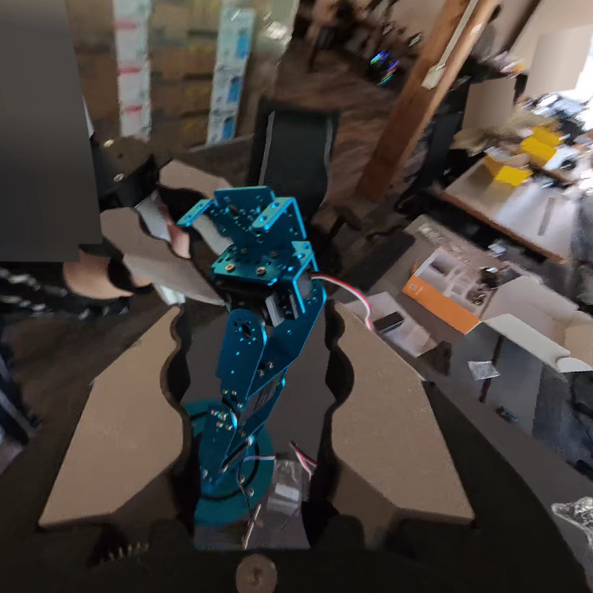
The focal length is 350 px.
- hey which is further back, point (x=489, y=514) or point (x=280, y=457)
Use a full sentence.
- In this photo, of point (x=489, y=514) and point (x=280, y=457), the more distant one is point (x=280, y=457).
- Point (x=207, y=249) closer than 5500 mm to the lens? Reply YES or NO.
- YES
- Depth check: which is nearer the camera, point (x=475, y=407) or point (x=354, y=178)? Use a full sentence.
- When point (x=475, y=407) and point (x=354, y=178) are compared by distance to the camera, the closer is point (x=475, y=407).
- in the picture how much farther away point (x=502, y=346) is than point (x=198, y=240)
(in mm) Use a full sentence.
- Along the optical axis, point (x=502, y=346) is offset behind point (x=198, y=240) by 1136 mm.
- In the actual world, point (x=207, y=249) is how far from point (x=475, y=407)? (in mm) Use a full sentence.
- The vector from point (x=207, y=249) to point (x=475, y=407) has a length of 2131 mm.
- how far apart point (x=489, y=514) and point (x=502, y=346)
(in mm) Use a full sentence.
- The real-world distance between point (x=489, y=514) and point (x=502, y=346) is approximately 1535 mm.
